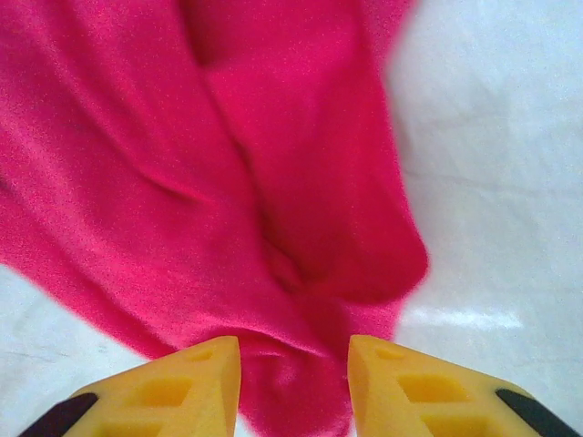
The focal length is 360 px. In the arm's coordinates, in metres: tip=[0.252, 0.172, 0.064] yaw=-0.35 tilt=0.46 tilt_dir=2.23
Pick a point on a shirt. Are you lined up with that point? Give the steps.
Shirt: at (291, 273)
Where the gripper would land: (344, 282)
Error right in the image ≈ -0.022 m
Error up in the image ≈ 0.002 m
Image right, in the arm's axes = (cos(yaw), sin(yaw)) = (cos(-0.35), sin(-0.35)) = (0.939, -0.343)
Image up, in the arm's axes = (-sin(yaw), cos(yaw)) = (0.343, 0.939)
Move = error right × image right + error up × image up = -0.022 × (0.939, -0.343) + 0.002 × (0.343, 0.939) = (-0.020, 0.009) m
Target = tip + move = (0.252, 0.172) + (-0.020, 0.009) = (0.232, 0.181) m
Distance to move = √((-0.020)² + 0.009²) = 0.022 m
Lined up (within 0.02 m)? 0.022 ≥ 0.02, so no
